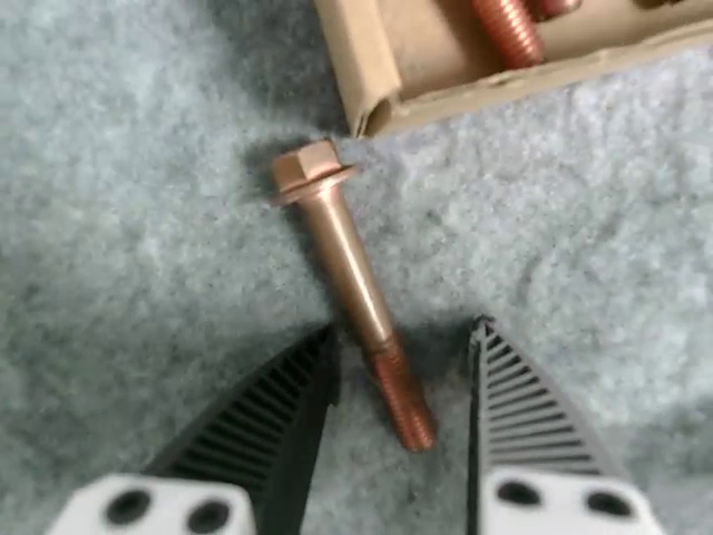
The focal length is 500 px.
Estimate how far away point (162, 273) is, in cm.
12.0
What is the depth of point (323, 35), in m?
0.12
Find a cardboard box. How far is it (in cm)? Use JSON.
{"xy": [417, 61], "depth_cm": 11.9}
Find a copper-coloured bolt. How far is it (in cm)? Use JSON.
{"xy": [310, 173], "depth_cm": 10.9}
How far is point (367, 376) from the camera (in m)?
0.12
